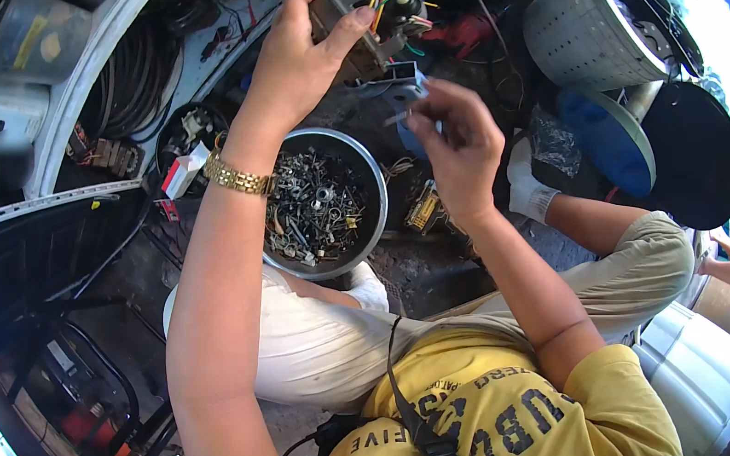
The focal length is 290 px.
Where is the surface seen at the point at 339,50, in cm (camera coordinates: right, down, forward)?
(-1.7, -12.6, 17.3)

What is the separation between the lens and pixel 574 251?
0.648 metres

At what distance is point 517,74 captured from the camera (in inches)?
21.22

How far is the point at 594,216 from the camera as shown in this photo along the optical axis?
0.374 meters

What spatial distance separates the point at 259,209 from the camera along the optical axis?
189 mm

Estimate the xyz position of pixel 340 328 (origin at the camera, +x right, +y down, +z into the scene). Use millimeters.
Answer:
(-29, 120, 326)

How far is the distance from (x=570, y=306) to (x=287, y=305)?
0.318 metres

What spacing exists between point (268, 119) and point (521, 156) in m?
0.555

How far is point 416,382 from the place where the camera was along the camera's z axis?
11.55 inches

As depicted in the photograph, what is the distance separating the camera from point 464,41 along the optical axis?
1.643ft

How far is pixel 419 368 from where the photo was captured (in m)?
0.308

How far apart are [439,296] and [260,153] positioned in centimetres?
62.7

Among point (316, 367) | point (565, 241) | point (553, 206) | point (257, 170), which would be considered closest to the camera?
point (257, 170)

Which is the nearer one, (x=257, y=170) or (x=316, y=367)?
(x=257, y=170)

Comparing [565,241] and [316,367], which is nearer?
[316,367]

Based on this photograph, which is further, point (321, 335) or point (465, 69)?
point (465, 69)

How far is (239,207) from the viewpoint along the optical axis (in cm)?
17.3

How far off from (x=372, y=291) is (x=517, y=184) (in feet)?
1.201

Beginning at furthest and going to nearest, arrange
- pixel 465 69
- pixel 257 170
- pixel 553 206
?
pixel 465 69
pixel 553 206
pixel 257 170

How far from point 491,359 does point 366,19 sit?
360mm

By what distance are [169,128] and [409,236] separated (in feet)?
2.017

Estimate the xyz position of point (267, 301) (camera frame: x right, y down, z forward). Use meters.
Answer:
(-0.097, 0.073, 0.265)

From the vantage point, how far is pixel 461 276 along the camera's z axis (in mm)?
682
